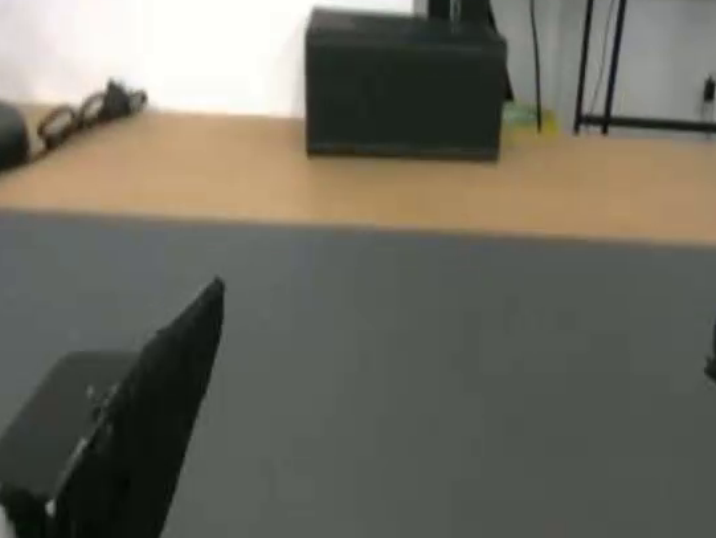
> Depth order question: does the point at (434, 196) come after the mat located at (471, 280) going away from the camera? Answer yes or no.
yes
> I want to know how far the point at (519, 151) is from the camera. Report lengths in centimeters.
71cm
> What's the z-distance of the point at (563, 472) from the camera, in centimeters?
32cm
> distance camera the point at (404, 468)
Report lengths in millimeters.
324mm
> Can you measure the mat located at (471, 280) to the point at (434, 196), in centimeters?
14cm
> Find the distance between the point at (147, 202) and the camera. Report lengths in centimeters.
58cm
